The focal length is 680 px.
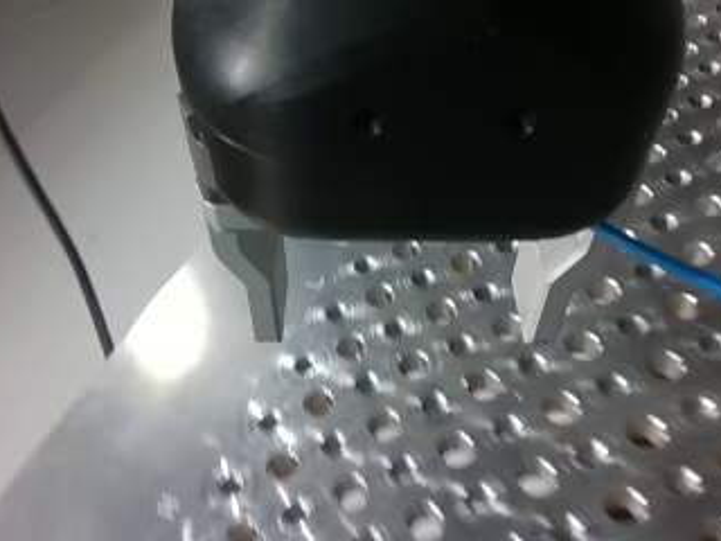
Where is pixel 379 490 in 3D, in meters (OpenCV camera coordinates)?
(0.005, 0.055, 0.169)

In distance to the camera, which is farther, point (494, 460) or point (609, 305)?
point (609, 305)

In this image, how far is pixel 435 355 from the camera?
7.49 inches

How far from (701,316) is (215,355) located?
13.7 centimetres

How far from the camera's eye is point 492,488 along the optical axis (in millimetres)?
164

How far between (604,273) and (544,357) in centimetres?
3.3

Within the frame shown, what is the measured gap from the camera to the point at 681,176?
0.22 m

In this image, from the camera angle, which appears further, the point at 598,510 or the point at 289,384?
the point at 289,384

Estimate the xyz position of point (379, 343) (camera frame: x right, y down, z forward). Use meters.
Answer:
(0.006, 0.021, 0.197)

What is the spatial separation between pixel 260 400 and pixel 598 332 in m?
0.10

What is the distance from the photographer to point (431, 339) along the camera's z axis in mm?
194

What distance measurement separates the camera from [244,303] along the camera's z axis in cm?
21.7

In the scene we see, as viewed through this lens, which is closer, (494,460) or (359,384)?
(494,460)

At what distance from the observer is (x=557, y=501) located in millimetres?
159

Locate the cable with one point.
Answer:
[710, 282]

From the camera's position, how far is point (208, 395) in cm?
19.6

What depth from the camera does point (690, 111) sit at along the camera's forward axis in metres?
0.23

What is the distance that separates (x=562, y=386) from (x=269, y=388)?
0.08m
